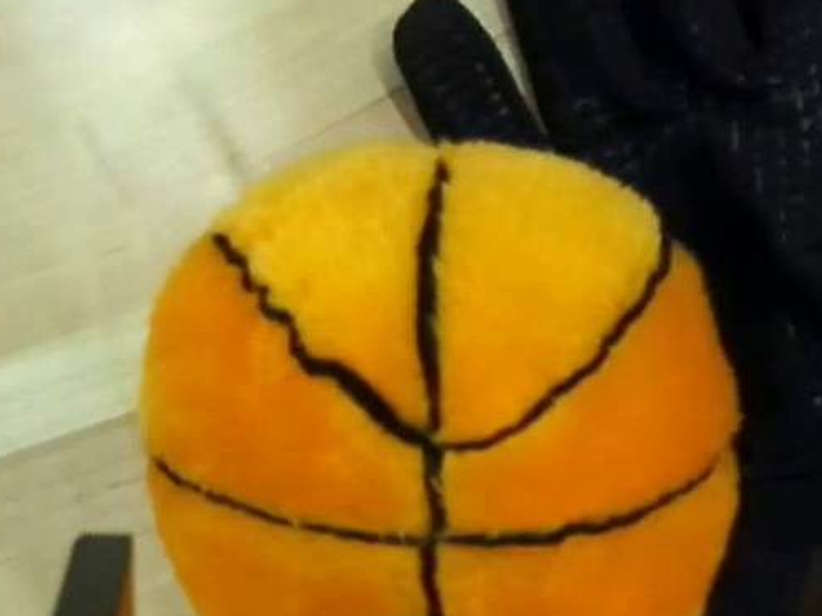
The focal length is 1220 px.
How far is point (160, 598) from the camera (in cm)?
35.5
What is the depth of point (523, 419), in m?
0.223
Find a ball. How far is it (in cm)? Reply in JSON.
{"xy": [440, 407], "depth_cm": 22.3}
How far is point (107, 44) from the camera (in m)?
0.316
